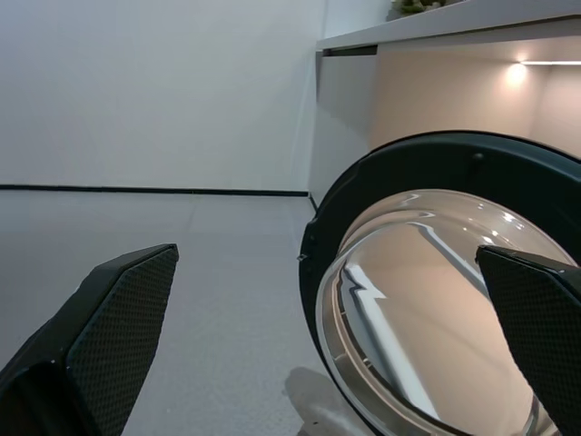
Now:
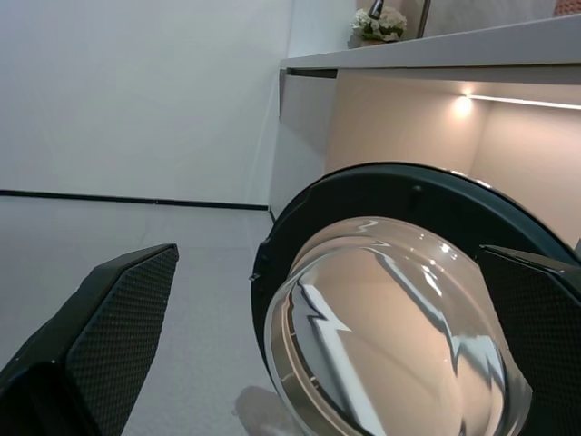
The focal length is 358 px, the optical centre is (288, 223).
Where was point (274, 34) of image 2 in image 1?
[309, 15]
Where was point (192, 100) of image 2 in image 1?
[230, 88]
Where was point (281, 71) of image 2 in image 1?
[318, 53]
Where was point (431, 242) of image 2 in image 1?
[492, 212]
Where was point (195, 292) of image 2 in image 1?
[240, 276]
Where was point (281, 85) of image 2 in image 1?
[318, 68]
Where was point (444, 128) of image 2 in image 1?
[494, 100]
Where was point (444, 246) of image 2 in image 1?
[507, 216]
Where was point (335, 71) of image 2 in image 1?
[375, 47]
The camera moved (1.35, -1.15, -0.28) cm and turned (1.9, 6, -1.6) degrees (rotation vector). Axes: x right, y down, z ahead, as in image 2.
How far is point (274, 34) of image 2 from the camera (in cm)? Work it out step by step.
In image 1: (309, 15)
Lens distortion: small
With the camera's turn undone = (309, 15) rotated by (-1.9, -6, 1.6) degrees = (277, 31)
Disparity in x = 277 - 274 = 3 px, too small to triangulate
Depth ~ 137.0 cm
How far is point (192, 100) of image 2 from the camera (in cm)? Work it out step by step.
In image 1: (230, 88)
Lens distortion: small
With the camera's turn undone = (230, 88) rotated by (-1.9, -6, 1.6) degrees = (195, 96)
Disparity in y = 96 - 100 = -4 px, too small to triangulate
Depth ~ 140.7 cm
